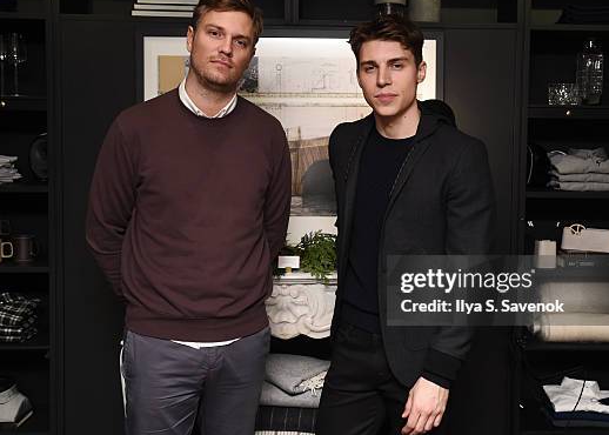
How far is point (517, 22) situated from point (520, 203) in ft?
2.41

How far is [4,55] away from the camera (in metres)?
3.09

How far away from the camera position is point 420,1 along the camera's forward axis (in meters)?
3.09

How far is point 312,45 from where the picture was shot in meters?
3.08

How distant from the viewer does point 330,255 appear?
2968 mm

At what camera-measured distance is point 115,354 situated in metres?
3.10

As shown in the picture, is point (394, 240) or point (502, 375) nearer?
point (394, 240)

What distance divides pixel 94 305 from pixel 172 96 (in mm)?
1167

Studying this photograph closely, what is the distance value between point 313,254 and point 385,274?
3.38ft

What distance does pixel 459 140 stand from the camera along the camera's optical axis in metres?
1.95

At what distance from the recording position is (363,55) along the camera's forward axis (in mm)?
2013

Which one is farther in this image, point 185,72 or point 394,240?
point 185,72

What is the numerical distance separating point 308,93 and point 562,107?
1043 millimetres

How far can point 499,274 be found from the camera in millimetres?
3137

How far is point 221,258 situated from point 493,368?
1.50 m

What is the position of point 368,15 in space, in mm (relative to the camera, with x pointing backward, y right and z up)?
(-3397, 291, 916)

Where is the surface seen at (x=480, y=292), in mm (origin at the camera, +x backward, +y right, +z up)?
(-2813, 659, -280)

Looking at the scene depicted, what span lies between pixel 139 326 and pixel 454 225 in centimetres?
97

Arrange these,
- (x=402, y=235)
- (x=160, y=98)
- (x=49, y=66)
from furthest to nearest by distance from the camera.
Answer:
(x=49, y=66) > (x=160, y=98) > (x=402, y=235)

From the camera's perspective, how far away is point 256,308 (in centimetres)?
229

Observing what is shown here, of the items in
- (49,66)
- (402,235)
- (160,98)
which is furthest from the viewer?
(49,66)

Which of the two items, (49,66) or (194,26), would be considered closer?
(194,26)

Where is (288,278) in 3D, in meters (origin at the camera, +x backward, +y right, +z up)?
(-2.93, -0.06, -0.24)
